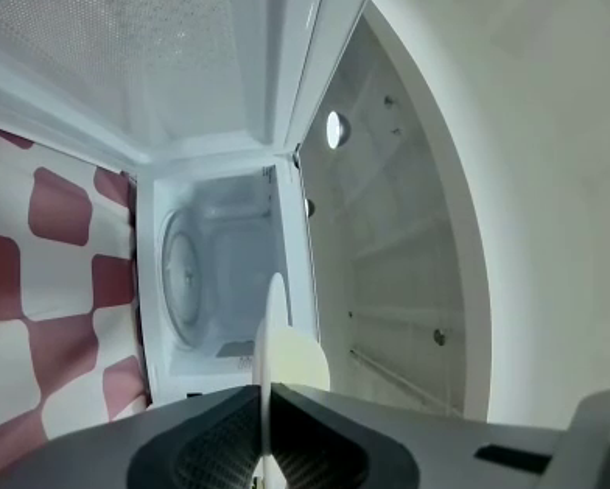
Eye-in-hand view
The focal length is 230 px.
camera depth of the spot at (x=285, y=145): 29cm
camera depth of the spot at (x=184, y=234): 39cm
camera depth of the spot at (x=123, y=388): 20cm
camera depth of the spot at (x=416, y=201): 313cm
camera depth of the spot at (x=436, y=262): 289cm
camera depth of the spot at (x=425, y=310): 309cm
